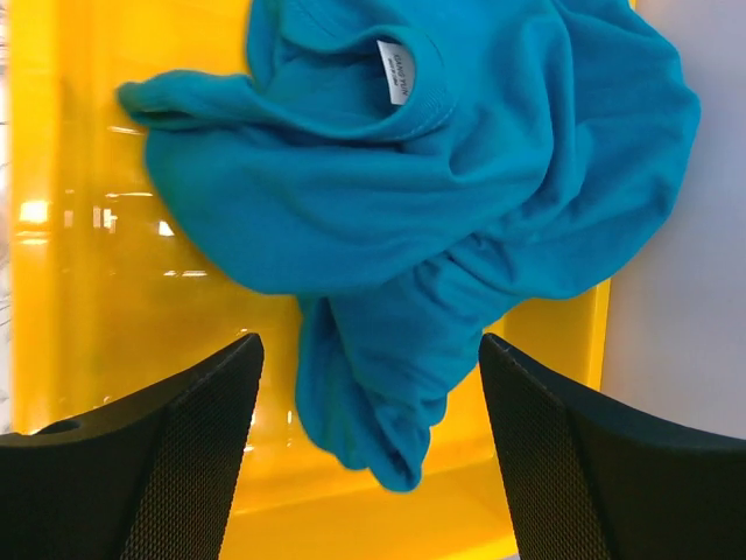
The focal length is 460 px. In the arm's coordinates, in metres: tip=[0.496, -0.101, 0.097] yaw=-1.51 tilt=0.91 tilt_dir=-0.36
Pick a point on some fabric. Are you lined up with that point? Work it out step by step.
Fabric: pixel (525, 172)
Spot straight below the gripper: (311, 321)
Offset right in the image: about 0.060 m
Offset up in the image: about 0.059 m
Image right, in the arm's axes = (cos(yaw), sin(yaw)) = (cos(-1.51), sin(-1.51)) = (0.061, -0.998)
Image up, in the arm's axes = (-sin(yaw), cos(yaw)) = (0.998, 0.061)
Move = offset right * image right + offset up * image up = 0.060 * (0.061, -0.998) + 0.059 * (0.998, 0.061) = (0.063, -0.056) m
New position = tip + move = (0.496, -0.101) + (0.063, -0.056) = (0.559, -0.157) m
Length of the move = sqrt(0.063^2 + (-0.056)^2) = 0.084 m
Lined up (within 0.02 m)? 0.084 >= 0.02, so no
